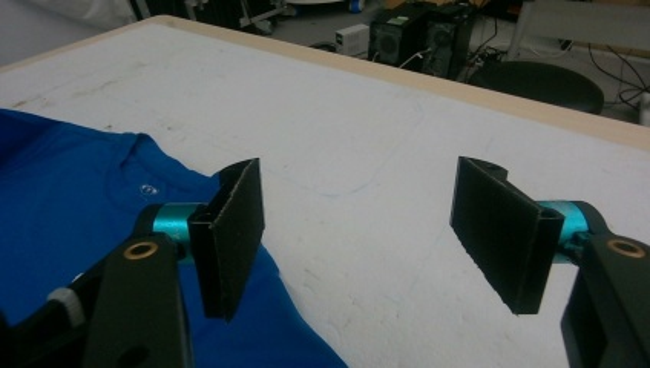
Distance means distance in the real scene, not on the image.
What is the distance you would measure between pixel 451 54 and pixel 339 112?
1.460 metres

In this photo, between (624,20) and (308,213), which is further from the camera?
(624,20)

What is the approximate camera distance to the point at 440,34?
1.557 metres

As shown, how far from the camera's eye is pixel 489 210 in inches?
3.44

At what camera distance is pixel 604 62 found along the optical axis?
5.976 feet

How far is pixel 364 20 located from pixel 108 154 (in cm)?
253.6

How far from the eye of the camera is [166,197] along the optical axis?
28.2cm

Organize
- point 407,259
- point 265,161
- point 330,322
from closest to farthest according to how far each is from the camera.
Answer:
point 330,322
point 407,259
point 265,161

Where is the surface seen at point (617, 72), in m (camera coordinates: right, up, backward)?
(1.531, 0.580, -1.733)

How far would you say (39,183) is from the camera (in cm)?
30.6

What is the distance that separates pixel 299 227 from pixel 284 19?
275.2 cm

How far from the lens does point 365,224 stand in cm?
25.1

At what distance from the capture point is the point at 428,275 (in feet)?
0.712

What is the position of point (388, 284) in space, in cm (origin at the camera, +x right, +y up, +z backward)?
(4.1, -6.5, -21.4)

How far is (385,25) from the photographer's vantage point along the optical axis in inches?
58.87

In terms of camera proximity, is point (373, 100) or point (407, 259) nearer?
point (407, 259)

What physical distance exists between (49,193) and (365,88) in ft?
1.107
